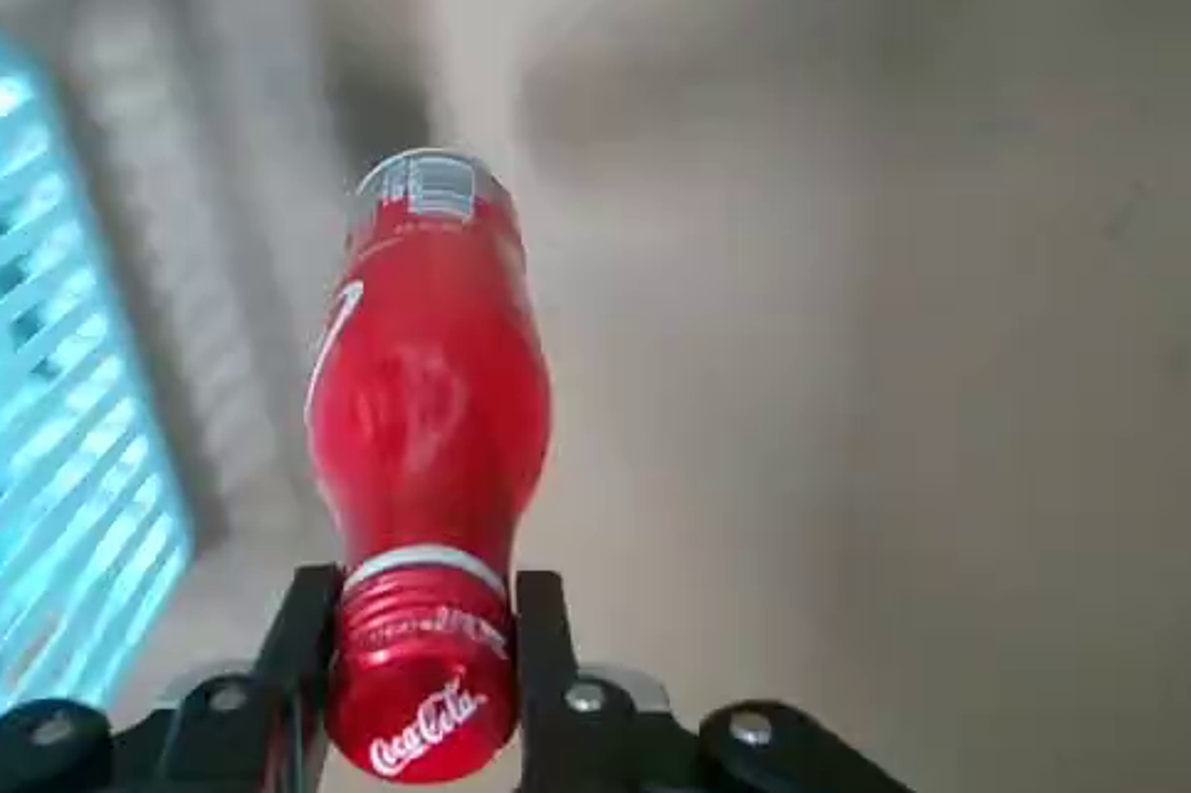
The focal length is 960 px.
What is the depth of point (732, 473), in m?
0.380
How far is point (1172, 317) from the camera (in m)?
0.325
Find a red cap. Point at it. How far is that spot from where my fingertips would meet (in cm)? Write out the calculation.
Where the fingertips would meet: pixel (433, 613), depth ≈ 15.6 cm
Red cap: pixel (423, 670), depth ≈ 13.0 cm
Ahead = object depth − fingertip depth = 13.0 − 15.6 = -2.6 cm
Right of the fingertips ≈ 0.0 cm
Down from the fingertips ≈ -0.1 cm
Distance = √(ahead² + right² + down²) = √((-2.6)² + 0.0² + (-0.1)²) = 2.6 cm
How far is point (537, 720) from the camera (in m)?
0.104
